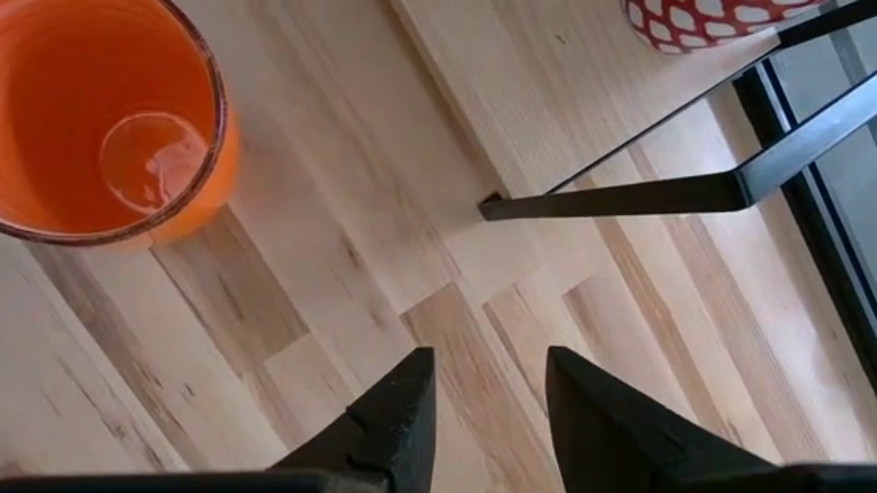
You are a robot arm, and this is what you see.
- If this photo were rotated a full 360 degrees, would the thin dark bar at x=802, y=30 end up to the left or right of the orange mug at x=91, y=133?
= right
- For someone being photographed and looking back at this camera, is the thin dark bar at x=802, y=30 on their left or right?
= left
